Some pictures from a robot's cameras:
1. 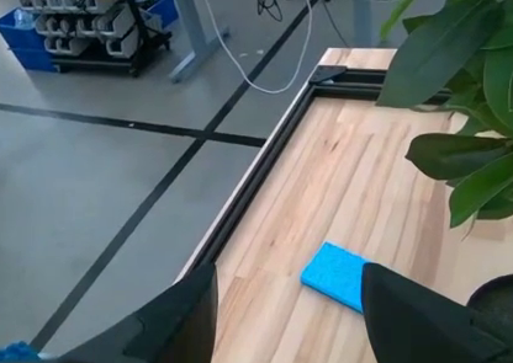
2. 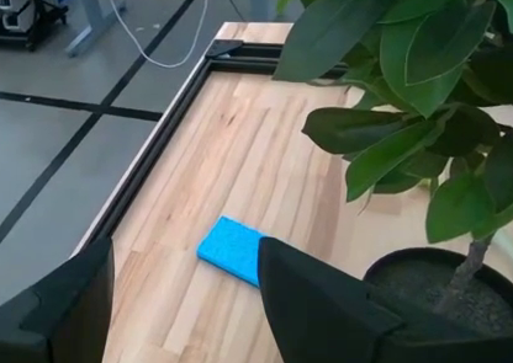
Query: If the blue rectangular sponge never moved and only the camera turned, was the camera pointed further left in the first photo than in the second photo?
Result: yes
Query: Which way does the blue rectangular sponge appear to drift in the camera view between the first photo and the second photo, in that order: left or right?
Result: left
